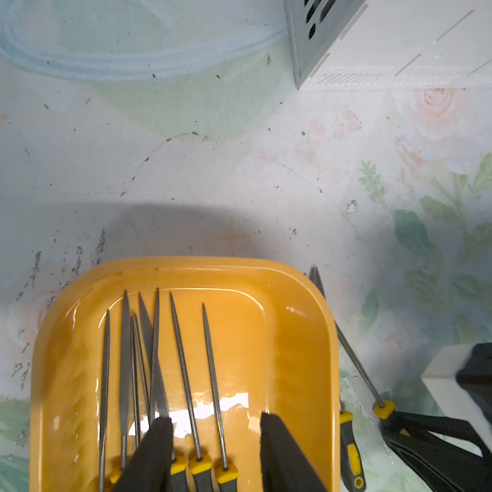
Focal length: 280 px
In the direction the fingers point, how far is the stored files at column 184, row 361 ahead of the jaws? Tell me briefly. -> About 9.1 cm along the axis.
L/R offset to the stored files at column 184, row 361 from the tips? Tell me briefly. -> 2.3 cm to the left or so.
